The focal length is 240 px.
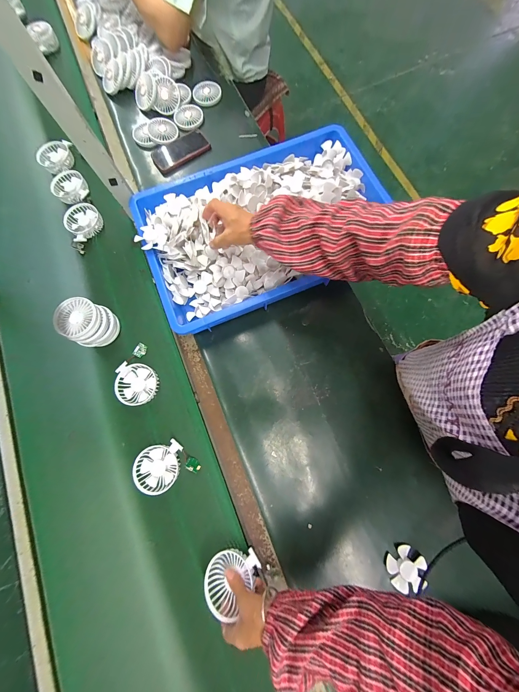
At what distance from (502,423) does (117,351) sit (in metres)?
0.645

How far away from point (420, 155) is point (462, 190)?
328mm

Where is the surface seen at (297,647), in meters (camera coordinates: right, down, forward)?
(0.049, 0.388, 0.309)

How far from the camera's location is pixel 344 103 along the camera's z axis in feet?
5.297

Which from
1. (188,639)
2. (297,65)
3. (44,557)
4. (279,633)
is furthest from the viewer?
(297,65)

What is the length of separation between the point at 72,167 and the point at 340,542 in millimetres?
1139

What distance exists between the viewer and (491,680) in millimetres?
205

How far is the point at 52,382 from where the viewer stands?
0.534 meters

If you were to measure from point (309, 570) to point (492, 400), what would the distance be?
46.0 centimetres

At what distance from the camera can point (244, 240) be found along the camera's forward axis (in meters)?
0.416

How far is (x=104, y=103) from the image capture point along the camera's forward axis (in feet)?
2.348

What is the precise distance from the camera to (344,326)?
0.564 metres

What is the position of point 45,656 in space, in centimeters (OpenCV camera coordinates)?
(-34.4, 49.8, 38.5)

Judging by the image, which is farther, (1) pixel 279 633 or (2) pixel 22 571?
(2) pixel 22 571

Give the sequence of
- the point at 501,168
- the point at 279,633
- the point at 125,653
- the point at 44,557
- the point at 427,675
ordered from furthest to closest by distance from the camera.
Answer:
the point at 501,168 → the point at 125,653 → the point at 44,557 → the point at 279,633 → the point at 427,675

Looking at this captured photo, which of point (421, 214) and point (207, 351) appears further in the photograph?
point (207, 351)

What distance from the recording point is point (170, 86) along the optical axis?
0.706 m

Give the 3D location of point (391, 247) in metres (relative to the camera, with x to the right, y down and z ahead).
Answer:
(0.161, -0.120, 0.292)

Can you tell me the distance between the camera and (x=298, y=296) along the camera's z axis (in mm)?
577

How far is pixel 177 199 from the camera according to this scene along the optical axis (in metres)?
0.563

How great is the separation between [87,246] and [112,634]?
0.927 m

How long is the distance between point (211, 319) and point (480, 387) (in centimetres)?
42.1

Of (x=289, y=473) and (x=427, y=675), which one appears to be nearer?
(x=427, y=675)
